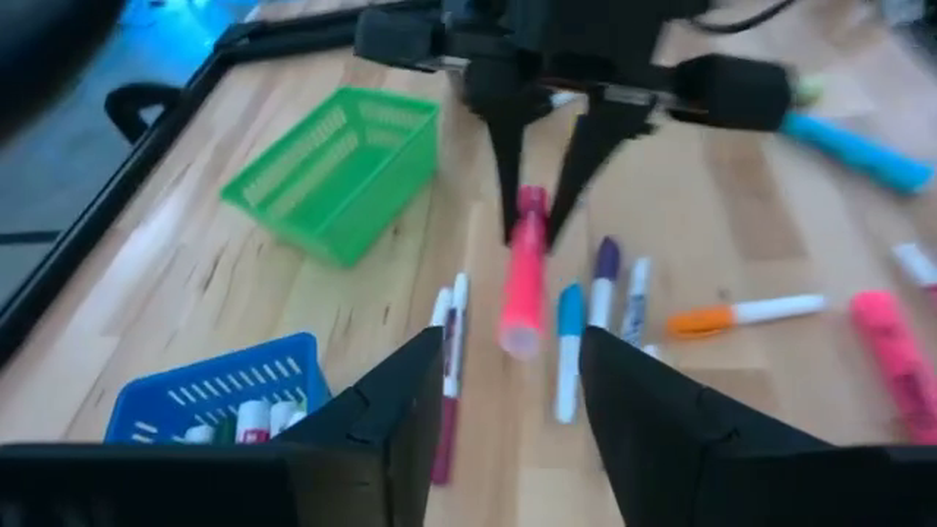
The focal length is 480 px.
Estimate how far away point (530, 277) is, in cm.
19.7
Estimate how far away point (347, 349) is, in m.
0.315
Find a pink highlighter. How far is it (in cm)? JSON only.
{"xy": [883, 328], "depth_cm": 24.1}
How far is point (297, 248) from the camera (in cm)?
38.4
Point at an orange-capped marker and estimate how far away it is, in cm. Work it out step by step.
Pixel: (700, 322)
Edges: (668, 329), (823, 298)
Size in the image = √((823 − 668)² + (329 − 298)²) = 158 px
True size ≈ 8.7 cm
Depth = focal length × true size ÷ size in the image = 480 × 8.7 ÷ 158 = 26.4 cm
